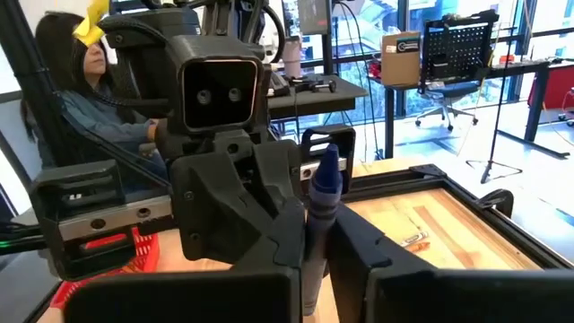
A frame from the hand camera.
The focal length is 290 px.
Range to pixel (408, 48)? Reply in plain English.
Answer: Looks like 2.04 metres.
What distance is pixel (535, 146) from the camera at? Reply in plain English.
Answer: It's roughly 2.69 metres from the lens.
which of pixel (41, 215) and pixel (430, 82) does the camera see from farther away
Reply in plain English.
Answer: Pixel (430, 82), by depth.
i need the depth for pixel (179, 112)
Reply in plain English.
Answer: 0.16 metres, roughly.
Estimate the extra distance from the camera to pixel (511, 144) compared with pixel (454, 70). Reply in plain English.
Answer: Roughly 0.78 metres farther from the camera.
